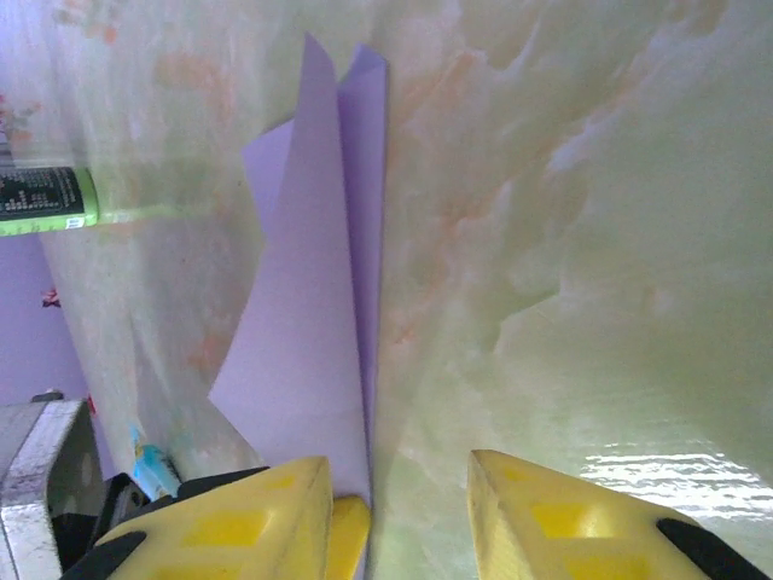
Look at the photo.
> Is the paper located at (323,326) to the gripper's left or to its right? Tell me briefly.
The paper located at (323,326)? left.
> Approach-axis distance from fingertips to the paper located at (323,326), please. A rough figure will do. Tell me briefly.
3 inches or so.
